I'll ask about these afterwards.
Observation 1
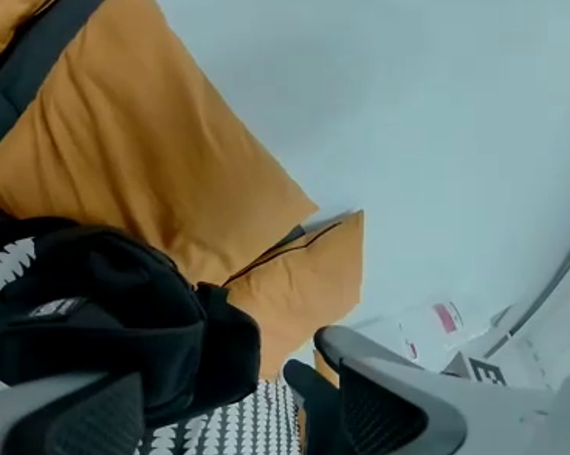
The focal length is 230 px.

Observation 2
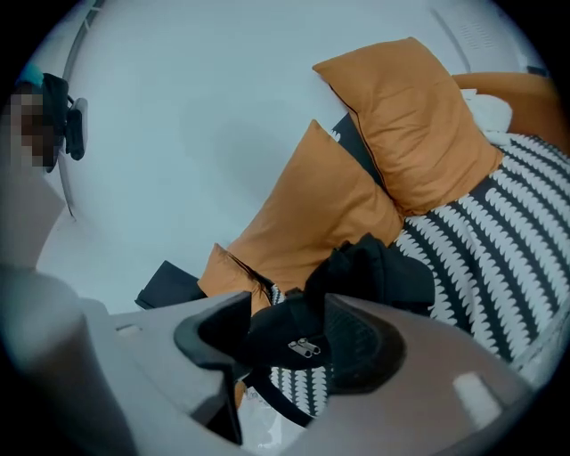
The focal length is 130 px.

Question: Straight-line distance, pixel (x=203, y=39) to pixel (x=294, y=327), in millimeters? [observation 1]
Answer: 756

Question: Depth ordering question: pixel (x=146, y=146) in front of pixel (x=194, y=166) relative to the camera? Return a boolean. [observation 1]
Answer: True

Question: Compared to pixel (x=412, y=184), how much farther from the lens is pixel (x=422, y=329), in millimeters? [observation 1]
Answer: 421

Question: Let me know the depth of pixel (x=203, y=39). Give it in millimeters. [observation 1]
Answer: 384

